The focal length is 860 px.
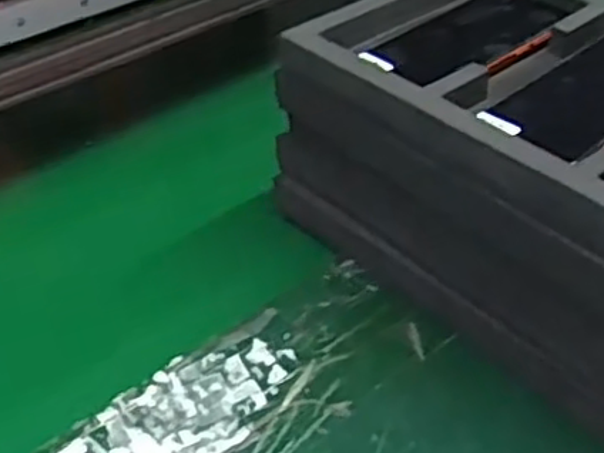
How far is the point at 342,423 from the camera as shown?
53.9cm

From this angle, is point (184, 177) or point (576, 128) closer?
point (576, 128)

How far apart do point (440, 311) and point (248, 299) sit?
11.42 inches

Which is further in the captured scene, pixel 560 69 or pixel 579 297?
pixel 560 69

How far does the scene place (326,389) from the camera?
56.3 cm

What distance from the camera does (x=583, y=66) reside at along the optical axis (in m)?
0.596

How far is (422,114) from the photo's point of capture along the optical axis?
1.725 ft

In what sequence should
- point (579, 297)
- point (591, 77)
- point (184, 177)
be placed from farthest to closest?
point (184, 177), point (591, 77), point (579, 297)

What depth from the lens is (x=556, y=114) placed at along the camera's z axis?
541mm

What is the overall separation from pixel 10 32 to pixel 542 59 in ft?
2.067

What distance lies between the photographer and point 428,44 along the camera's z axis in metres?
0.614

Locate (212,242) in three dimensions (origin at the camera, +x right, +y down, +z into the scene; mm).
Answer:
(-86, 16, 854)

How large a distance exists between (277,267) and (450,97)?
0.310 meters

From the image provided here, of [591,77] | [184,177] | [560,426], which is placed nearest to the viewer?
[560,426]

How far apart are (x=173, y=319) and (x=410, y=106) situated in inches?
25.07

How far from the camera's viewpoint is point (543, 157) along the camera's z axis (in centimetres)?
48.9

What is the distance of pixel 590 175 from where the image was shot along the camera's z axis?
18.59 inches

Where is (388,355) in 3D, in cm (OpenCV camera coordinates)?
(5.9, 8.7, 58.3)

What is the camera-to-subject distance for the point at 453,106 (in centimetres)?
53.2

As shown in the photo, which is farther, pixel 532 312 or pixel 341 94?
pixel 341 94

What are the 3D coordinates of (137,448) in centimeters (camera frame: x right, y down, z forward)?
(-9.9, 13.4, 53.2)

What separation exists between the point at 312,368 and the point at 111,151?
1.780ft

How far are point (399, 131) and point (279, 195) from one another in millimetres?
167
